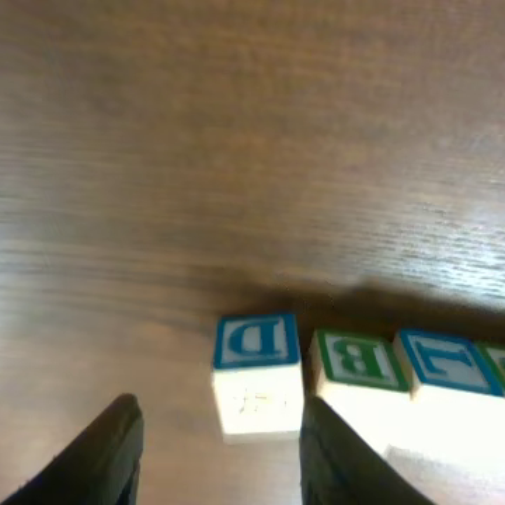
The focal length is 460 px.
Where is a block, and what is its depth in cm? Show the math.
Pixel: (257, 366)
Edges: (212, 381), (300, 374)
Size in the image = sqrt((300 - 212)^2 + (381 - 374)^2) = 88 px
True size ≈ 2.9 cm
Distance from the camera = focal length * true size / size in the image = 460 * 2.9 / 88 = 15.2 cm
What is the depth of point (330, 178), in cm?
14.8
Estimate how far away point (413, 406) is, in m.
0.150
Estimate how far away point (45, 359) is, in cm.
19.3
